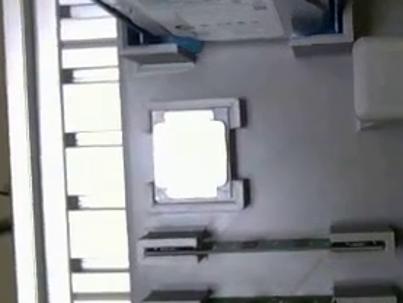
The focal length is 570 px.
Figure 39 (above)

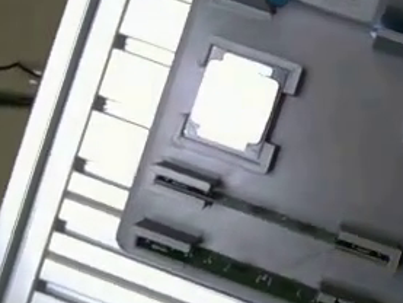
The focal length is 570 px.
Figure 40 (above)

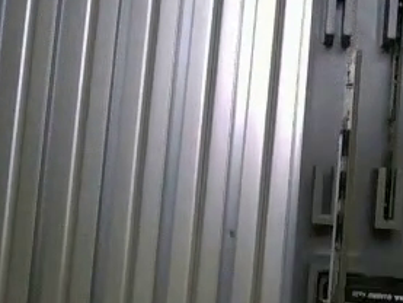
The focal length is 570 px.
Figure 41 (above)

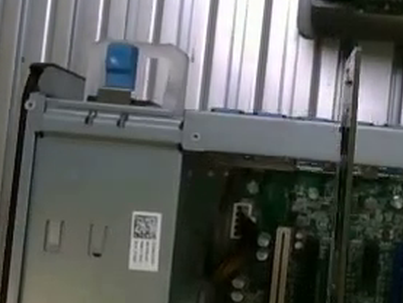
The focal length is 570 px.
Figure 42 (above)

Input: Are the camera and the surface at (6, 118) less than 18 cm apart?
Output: no
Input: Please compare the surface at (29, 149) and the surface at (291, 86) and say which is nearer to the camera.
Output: Depth-wise, of the surface at (29, 149) and the surface at (291, 86), the nearer is the surface at (29, 149).
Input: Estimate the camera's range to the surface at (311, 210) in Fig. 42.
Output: The camera depth at the surface at (311, 210) in Fig. 42 is 38.7 cm.
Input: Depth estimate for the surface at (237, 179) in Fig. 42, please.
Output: Seen from the camera, the surface at (237, 179) in Fig. 42 lies at a depth of 39.7 cm.
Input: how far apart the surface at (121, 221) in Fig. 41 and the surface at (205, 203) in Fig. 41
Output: As the crow flies, the surface at (121, 221) in Fig. 41 to the surface at (205, 203) in Fig. 41 is 5.4 cm.
